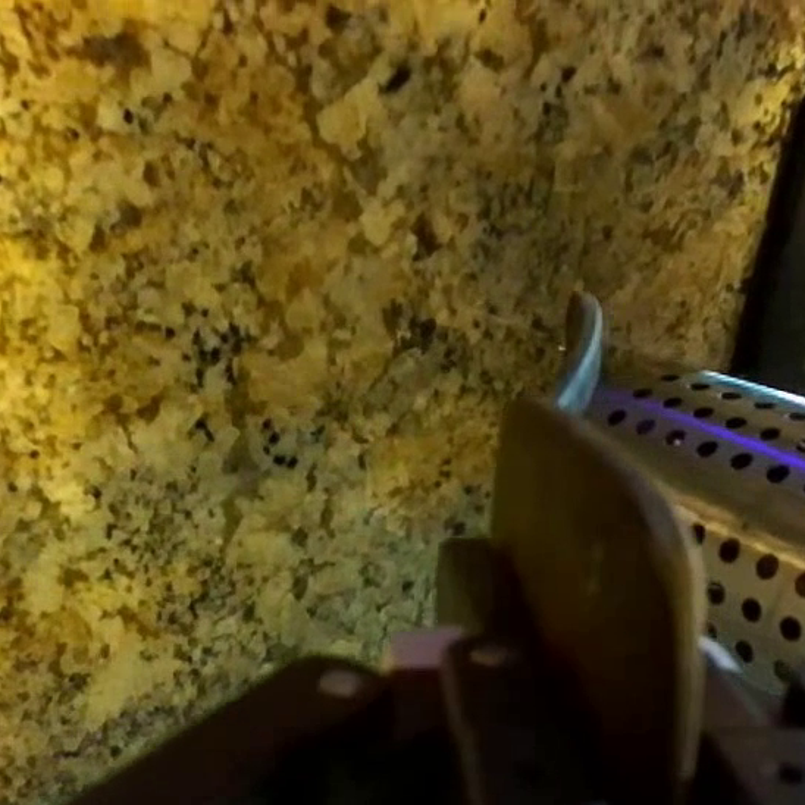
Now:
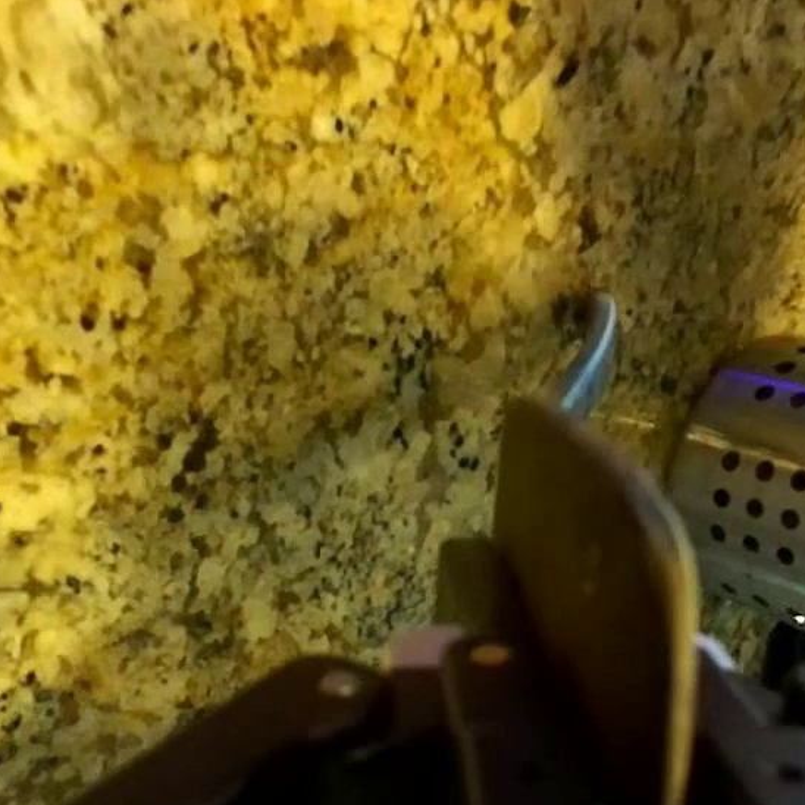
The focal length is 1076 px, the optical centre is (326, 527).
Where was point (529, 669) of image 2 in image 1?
on the gripper
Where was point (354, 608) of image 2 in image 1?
[153, 593]
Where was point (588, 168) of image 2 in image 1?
[424, 177]
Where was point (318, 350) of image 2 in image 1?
[106, 335]
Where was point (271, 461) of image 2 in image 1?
[54, 440]
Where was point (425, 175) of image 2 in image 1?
[229, 172]
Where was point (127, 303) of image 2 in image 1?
out of view
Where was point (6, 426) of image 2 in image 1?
out of view
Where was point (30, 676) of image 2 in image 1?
out of view
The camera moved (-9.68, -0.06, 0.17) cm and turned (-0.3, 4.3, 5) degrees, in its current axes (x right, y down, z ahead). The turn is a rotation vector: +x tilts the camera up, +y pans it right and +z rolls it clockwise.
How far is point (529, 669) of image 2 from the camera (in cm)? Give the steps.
Same point in image 1: it moves with the camera, so can't triangulate
Depth by eye: about 12.5 cm
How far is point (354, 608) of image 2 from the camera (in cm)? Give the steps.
Same point in image 1: (153, 593)
Lens distortion: small
Without the rotation = (153, 593) rotated by (0.3, -4.3, -5) degrees = (75, 607)
Parallax in x = 75 - 354 = -279 px
Pixels from centre = 75 - 326 = -251 px
Depth = (focal length * move right - pixels from centre * move ahead) / parallax = (1076 * (-9.68) - (-251) * 0.17) / (-279) = (-10415.68 - (-42.67)) / (-279) = -10373.01 / (-279) = 37.2 cm
